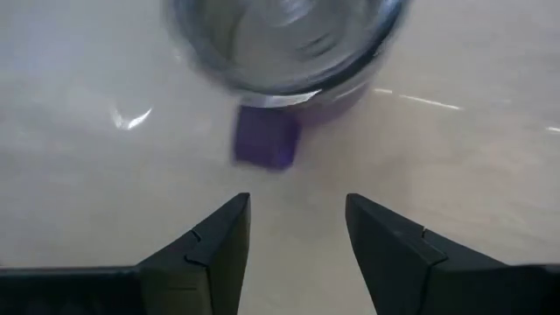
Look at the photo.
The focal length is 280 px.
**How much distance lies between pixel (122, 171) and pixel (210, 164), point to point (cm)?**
Straight line: 8.1 cm.

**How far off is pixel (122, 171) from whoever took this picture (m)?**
0.241 m, roughly.

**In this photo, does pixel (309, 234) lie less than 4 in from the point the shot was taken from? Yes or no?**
no

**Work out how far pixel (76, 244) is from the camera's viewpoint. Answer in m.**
The depth is 0.251 m.

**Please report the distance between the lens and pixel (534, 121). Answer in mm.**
Maybe 185 mm.

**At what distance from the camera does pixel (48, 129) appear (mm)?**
Roughly 255 mm.

